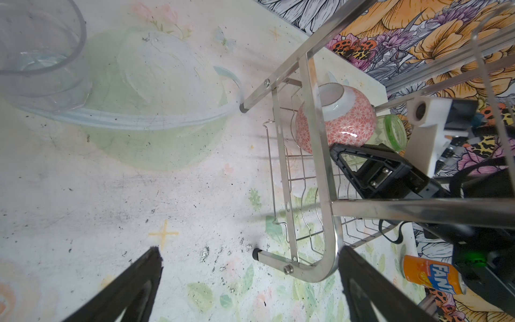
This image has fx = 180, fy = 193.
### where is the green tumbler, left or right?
Right

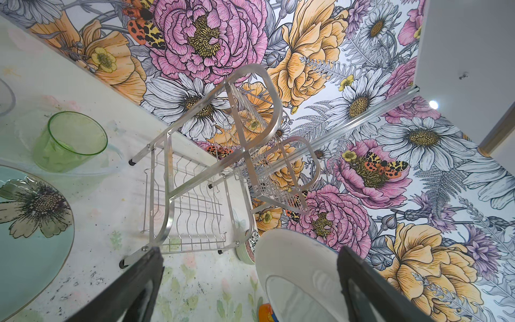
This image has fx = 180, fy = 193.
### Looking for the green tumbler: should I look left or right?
Left

